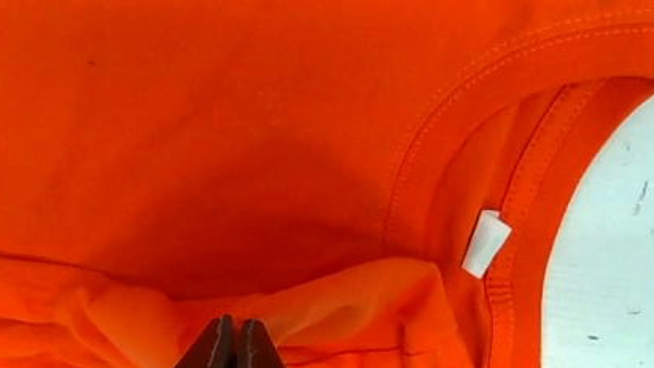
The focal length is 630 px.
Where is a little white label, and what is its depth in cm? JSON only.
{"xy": [487, 242], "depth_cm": 27.0}
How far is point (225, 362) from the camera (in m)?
0.116
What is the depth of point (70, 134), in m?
0.280
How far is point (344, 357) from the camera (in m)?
0.302
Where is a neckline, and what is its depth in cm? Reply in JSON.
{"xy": [516, 93], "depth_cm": 25.5}
